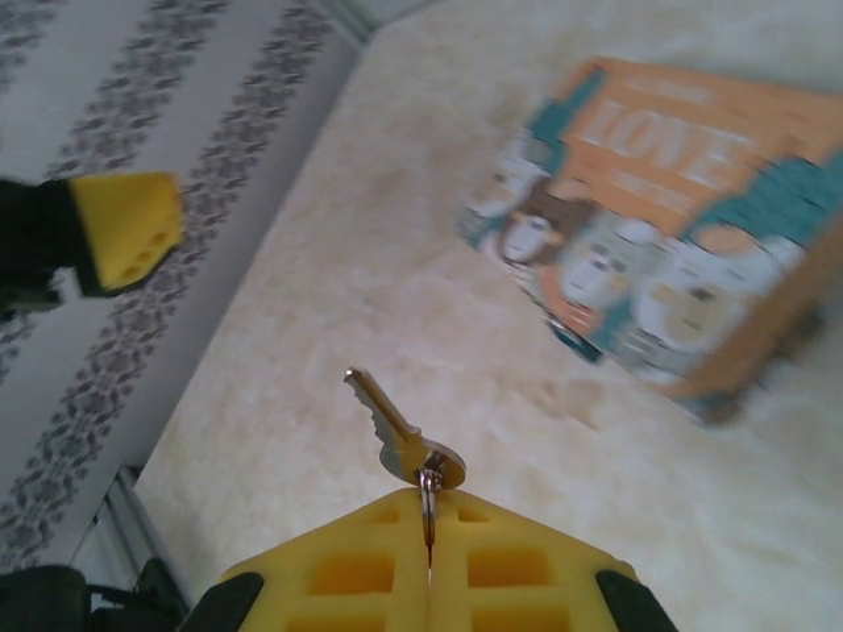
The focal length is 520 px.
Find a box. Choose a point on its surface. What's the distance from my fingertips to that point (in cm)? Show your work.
Where the fingertips would meet: at (425, 517), depth: about 9.3 cm
Box: at (663, 204), depth: about 22.3 cm
Forward = object depth - fingertip depth = 22.3 - 9.3 = 13.0 cm
Right of the fingertips: about 10.4 cm
Down from the fingertips: about -8.6 cm
Total distance = sqrt(forward^2 + right^2 + down^2) = sqrt(13.0^2 + 10.4^2 + (-8.6)^2) = 18.7 cm
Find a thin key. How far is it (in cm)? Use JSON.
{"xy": [408, 453], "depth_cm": 8.8}
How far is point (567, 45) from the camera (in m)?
0.435
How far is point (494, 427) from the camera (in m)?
0.323
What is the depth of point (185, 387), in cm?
72.8
